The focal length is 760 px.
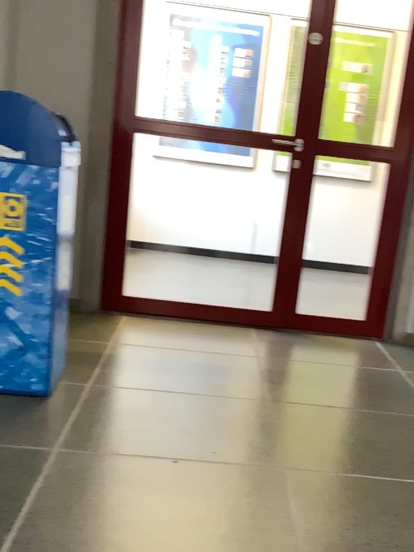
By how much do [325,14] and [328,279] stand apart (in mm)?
1579

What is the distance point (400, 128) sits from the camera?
4240mm

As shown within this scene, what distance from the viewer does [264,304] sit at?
4.52 metres

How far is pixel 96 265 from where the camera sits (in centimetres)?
432

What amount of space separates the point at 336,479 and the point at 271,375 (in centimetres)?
108

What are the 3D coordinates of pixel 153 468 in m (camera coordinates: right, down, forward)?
(-0.16, 0.59, 2.33)

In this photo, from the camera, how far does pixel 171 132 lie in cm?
432

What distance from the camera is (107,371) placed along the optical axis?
325 cm

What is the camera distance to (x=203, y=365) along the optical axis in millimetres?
3497

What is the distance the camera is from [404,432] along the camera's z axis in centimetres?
286

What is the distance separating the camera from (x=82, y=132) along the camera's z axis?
4.20 meters

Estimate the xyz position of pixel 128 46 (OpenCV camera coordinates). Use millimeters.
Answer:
(-414, -1223, 4207)

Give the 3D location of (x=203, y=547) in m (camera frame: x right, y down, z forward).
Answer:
(-0.01, 0.68, 1.89)

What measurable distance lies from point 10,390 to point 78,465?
66 centimetres

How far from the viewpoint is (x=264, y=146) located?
4255 millimetres
